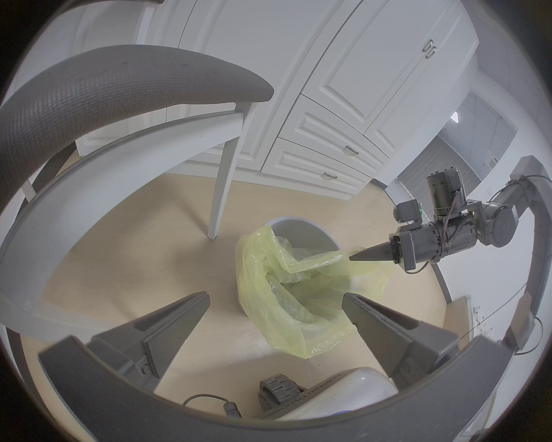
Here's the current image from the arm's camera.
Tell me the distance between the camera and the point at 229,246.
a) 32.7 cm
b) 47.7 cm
b) 47.7 cm
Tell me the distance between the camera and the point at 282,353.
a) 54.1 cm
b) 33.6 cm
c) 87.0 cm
b) 33.6 cm
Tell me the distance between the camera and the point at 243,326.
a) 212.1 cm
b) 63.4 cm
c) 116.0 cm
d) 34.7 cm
d) 34.7 cm
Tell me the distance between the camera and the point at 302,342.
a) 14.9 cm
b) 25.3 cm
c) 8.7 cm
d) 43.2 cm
a) 14.9 cm
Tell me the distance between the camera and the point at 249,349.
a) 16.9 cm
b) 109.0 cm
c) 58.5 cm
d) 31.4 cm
d) 31.4 cm
